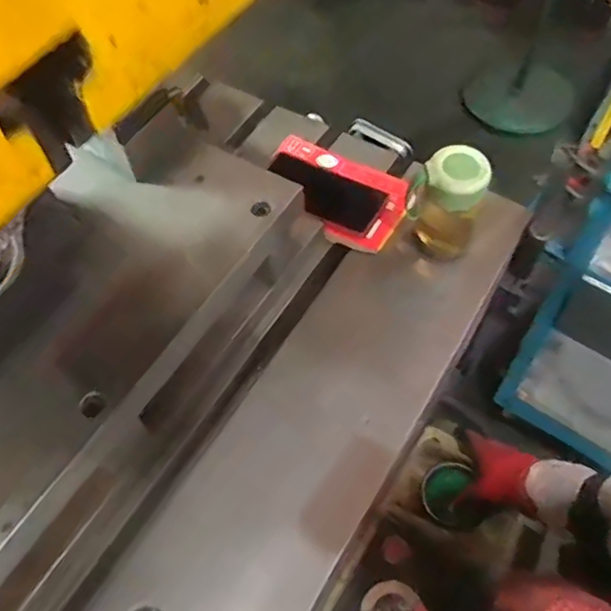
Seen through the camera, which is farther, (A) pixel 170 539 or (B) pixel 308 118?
(B) pixel 308 118

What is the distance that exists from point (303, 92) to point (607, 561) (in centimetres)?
207.8

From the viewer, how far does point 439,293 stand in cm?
71.0

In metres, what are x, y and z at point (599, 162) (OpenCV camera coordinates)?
(0.383, -0.187, 0.778)

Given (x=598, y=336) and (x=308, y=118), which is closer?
(x=308, y=118)

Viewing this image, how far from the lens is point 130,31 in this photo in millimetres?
206

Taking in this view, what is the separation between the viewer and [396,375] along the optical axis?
0.700 meters

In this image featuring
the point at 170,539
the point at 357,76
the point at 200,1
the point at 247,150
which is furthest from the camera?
the point at 357,76

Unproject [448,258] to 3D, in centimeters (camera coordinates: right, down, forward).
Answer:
(17.1, -5.6, 71.3)

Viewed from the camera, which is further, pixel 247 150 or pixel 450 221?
pixel 247 150

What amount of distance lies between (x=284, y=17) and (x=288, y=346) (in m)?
1.921

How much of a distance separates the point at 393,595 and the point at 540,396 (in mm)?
963

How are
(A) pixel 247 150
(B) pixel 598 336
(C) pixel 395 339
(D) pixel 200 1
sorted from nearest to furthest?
(D) pixel 200 1, (C) pixel 395 339, (A) pixel 247 150, (B) pixel 598 336

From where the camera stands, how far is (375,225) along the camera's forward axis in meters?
0.739

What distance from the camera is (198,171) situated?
0.636 m

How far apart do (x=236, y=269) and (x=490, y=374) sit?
114.2cm

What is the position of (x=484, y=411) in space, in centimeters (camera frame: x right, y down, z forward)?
(49.5, 29.3, 165.2)

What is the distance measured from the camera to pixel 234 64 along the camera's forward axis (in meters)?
2.215

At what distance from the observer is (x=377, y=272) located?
72.0cm

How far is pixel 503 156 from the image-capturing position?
2308mm

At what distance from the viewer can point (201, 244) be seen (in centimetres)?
64.9

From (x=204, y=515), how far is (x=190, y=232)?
29.9cm
